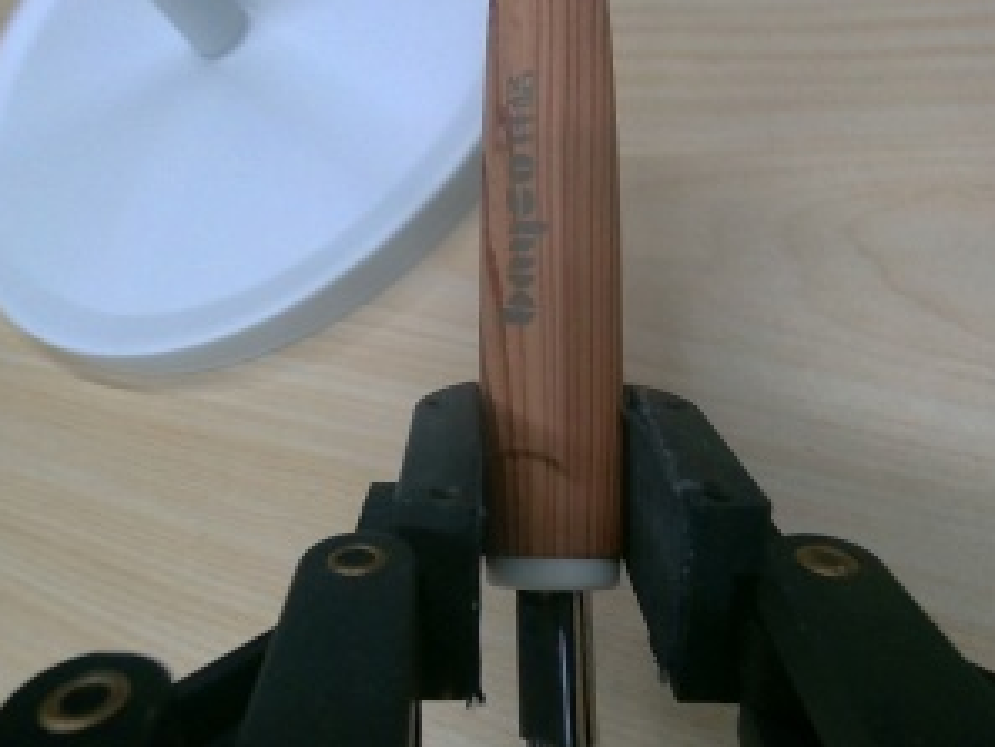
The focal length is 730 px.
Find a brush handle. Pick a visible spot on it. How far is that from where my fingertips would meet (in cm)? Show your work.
Where the fingertips would meet: at (545, 440), depth ≈ 11.2 cm
Brush handle: at (551, 279), depth ≈ 8.7 cm
Forward = object depth − fingertip depth = 8.7 − 11.2 = -2.5 cm
Right of the fingertips ≈ -0.1 cm
Down from the fingertips ≈ -2.1 cm
Total distance = √(forward² + right² + down²) = √((-2.5)² + (-0.1)² + (-2.1)²) = 3.3 cm
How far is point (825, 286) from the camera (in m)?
0.141
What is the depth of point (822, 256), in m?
0.143
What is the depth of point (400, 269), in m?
0.175
